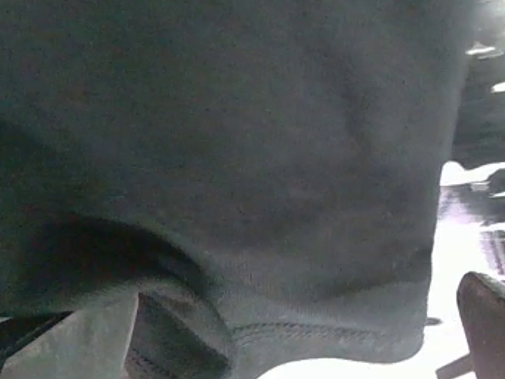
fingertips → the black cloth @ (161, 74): 2.9 inches
